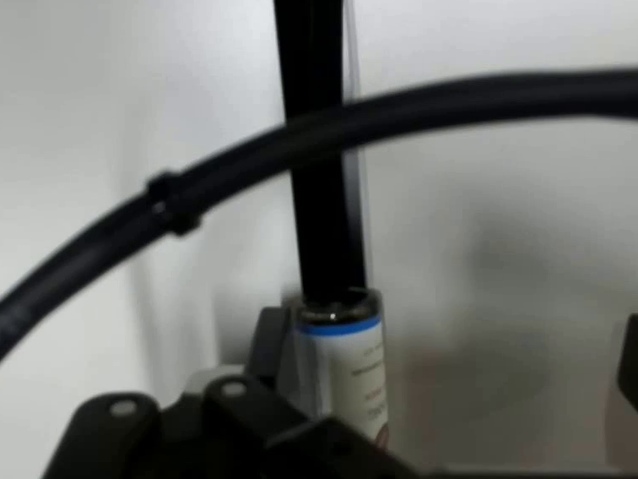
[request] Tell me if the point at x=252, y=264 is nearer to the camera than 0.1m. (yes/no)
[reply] no
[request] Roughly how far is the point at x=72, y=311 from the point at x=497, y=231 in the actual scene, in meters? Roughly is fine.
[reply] 0.13m
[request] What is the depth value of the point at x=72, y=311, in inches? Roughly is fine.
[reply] 7in
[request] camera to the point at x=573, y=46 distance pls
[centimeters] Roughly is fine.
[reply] 16cm
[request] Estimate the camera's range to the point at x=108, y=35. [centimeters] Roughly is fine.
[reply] 17cm
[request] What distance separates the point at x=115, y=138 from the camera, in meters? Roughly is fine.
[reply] 0.18m
